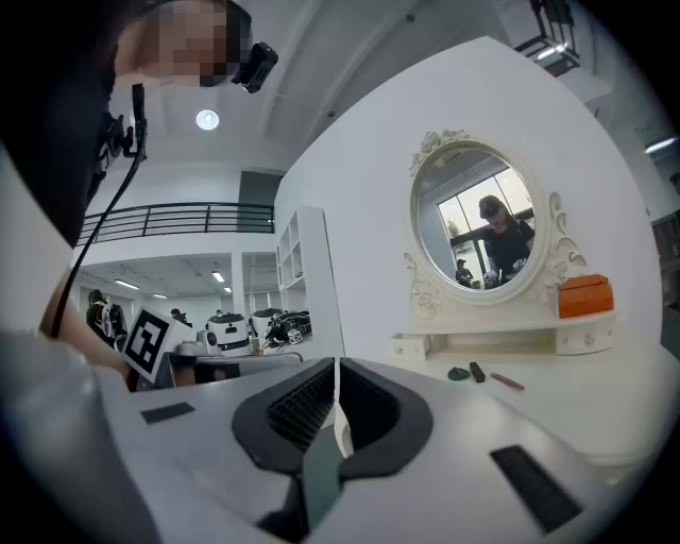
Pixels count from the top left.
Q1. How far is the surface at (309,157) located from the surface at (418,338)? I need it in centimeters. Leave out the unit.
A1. 213.9

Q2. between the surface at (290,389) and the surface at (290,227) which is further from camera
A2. surface at (290,227)

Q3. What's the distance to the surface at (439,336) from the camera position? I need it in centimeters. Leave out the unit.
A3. 52.9

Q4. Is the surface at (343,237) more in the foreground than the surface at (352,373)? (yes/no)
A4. no

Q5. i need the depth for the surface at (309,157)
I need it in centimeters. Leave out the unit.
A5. 167.6

